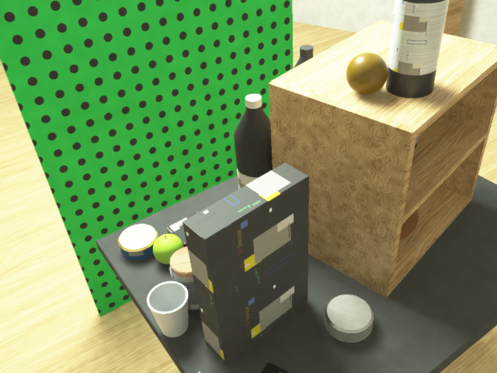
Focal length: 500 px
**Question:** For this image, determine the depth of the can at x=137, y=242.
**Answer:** About 106.0 centimeters.

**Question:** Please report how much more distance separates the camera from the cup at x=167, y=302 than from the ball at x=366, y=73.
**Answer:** The cup at x=167, y=302 is farther by 14.2 centimeters.

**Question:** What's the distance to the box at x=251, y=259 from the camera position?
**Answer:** About 76.8 centimeters.

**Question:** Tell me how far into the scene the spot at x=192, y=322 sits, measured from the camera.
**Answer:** Estimated at 93.0 centimeters.

